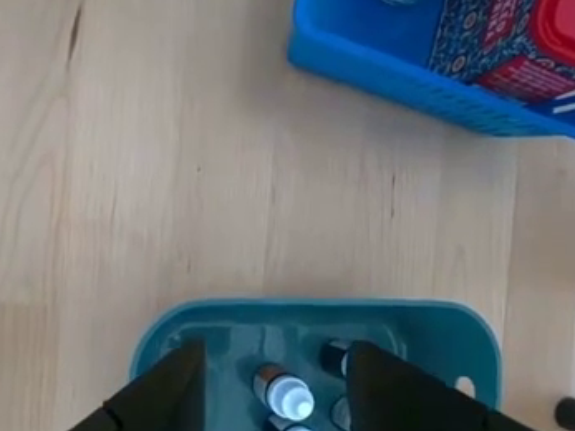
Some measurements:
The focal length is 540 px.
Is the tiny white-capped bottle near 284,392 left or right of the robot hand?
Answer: Right
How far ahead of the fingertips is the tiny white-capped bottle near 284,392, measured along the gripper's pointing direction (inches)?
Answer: 4.0 inches
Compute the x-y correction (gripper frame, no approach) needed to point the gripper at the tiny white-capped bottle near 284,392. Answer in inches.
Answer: 0.4 inches right, then 2.8 inches down
